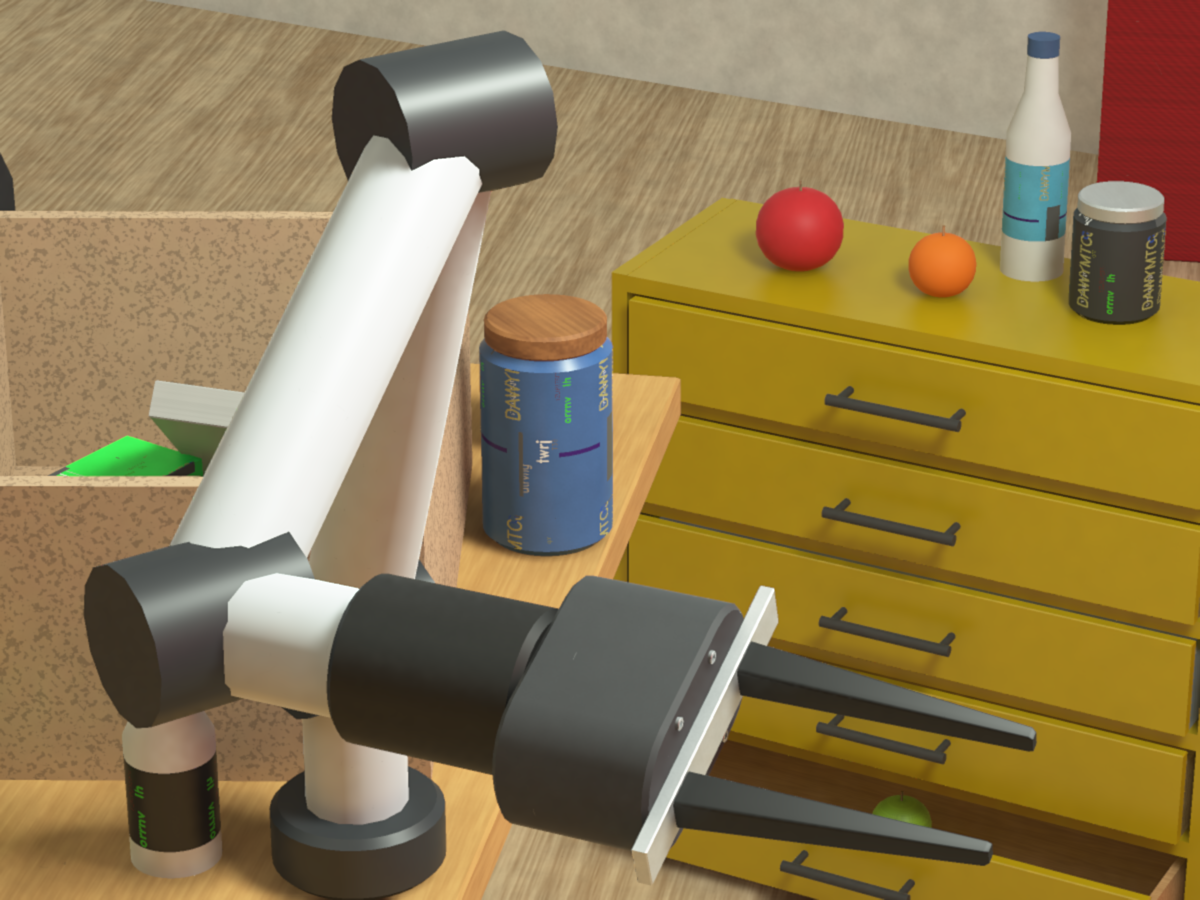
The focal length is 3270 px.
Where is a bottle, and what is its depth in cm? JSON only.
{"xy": [173, 797], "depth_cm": 160.4}
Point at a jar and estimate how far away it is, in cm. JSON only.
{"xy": [546, 424], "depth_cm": 190.9}
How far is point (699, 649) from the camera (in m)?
1.201
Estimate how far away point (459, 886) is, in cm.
161.5
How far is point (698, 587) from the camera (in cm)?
318.4
